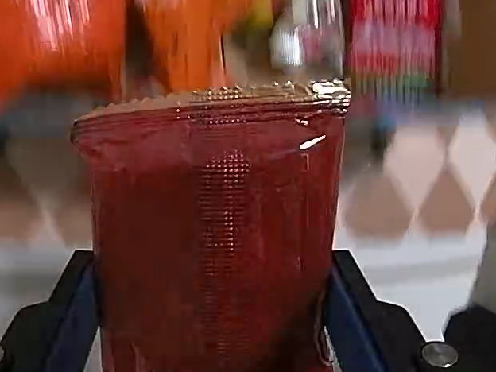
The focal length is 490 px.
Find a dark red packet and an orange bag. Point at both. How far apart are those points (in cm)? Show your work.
Dark red packet: pixel (215, 188), depth: about 10.8 cm
Orange bag: pixel (44, 23), depth: about 23.5 cm
Gap in the image plane: about 10.9 cm
Depth gap = 23.5 - 10.8 = 12.7 cm
Distance = sqrt(gap in the image plane^2 + depth gap^2) = sqrt(10.9^2 + 12.7^2) = 16.7 cm
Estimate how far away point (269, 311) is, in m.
0.11
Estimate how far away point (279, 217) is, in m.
0.11
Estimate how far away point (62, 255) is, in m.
0.28
